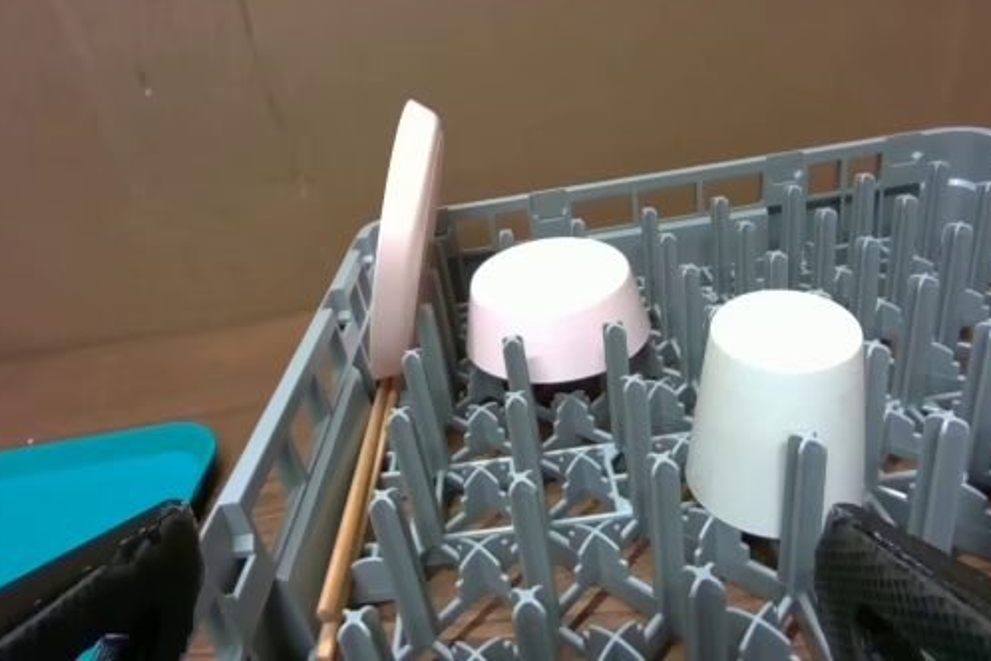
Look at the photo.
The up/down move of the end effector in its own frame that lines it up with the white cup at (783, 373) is 0.05 m down.
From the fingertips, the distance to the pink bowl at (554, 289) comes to 0.29 m.
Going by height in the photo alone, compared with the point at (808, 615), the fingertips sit higher.
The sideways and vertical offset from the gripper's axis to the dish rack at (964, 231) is 0.30 m right and 0.06 m down.
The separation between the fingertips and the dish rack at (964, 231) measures 0.45 m.
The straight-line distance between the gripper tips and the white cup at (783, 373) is 0.18 m.
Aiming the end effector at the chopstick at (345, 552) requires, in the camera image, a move down.
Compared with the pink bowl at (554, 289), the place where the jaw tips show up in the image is lower.
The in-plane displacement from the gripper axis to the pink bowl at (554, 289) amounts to 0.03 m right and 0.08 m down.
